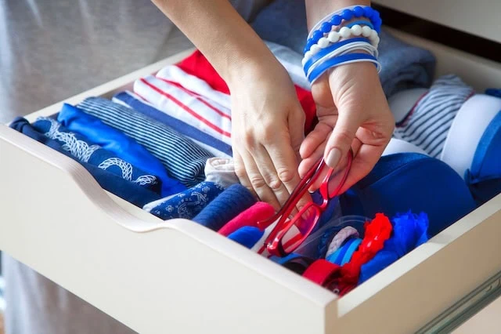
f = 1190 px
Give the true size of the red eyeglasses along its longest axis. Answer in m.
0.14
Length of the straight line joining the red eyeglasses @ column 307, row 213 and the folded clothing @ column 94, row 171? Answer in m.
0.23
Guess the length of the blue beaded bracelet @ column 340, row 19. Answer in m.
0.08
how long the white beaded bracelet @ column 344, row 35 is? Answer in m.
0.08
